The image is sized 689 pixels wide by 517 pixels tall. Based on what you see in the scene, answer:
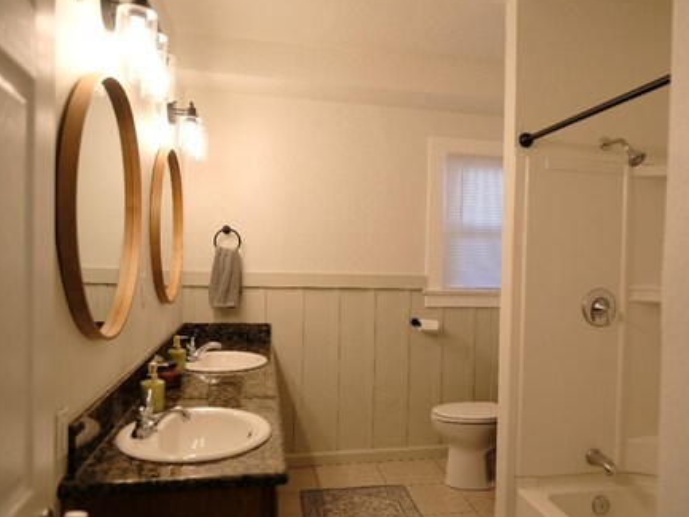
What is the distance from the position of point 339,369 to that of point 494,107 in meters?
1.98

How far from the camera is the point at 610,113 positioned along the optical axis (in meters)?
2.20

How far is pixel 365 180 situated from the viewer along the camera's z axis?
3397mm

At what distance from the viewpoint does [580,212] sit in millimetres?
2176

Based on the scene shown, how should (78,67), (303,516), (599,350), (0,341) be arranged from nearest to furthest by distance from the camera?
1. (0,341)
2. (78,67)
3. (599,350)
4. (303,516)

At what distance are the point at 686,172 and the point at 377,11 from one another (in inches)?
84.6

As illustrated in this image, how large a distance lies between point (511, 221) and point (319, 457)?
6.69 feet

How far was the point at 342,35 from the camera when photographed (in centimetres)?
288

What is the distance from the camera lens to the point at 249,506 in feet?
4.19

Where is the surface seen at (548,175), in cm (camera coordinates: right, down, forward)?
(88, -36, 216)

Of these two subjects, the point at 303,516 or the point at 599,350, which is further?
the point at 303,516

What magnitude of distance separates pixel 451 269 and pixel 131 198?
7.05ft

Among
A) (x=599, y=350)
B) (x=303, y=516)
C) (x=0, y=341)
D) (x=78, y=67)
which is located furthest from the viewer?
(x=303, y=516)

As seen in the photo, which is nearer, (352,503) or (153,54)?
(153,54)

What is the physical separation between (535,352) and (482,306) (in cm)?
133

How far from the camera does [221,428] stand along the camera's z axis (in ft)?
5.84

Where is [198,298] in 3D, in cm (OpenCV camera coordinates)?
(-88, 25, 326)

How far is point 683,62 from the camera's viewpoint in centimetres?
78

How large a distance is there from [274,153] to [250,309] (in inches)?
39.0

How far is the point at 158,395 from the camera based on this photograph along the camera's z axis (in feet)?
5.96

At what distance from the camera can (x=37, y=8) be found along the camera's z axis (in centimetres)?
85

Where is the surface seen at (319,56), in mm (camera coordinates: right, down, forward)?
(-133, -1152, 3032)
